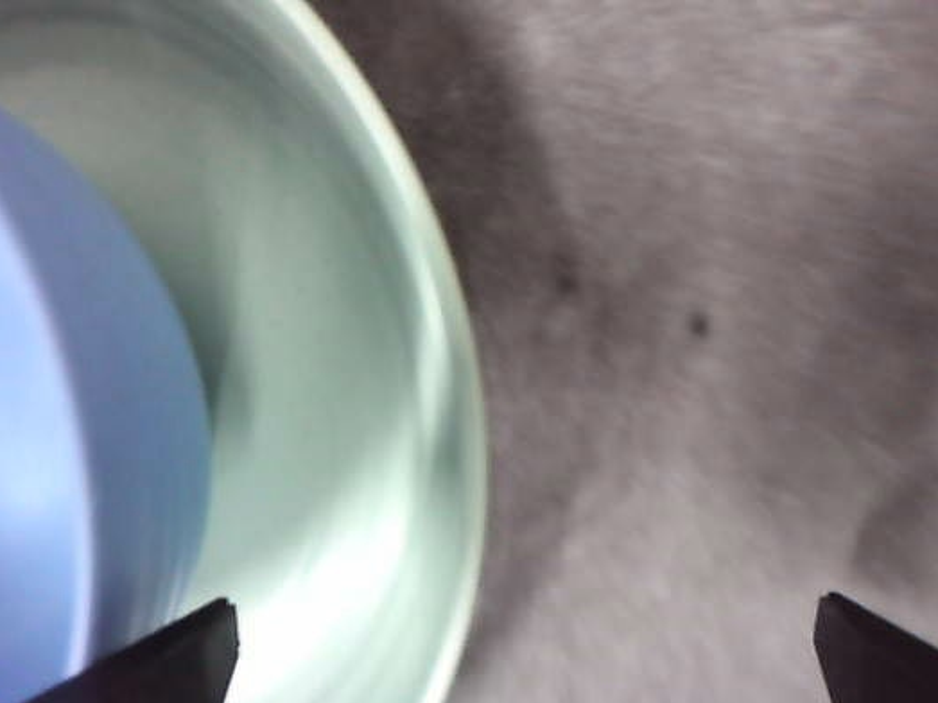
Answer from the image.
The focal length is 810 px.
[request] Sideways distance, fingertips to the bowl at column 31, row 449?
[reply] 72 mm left
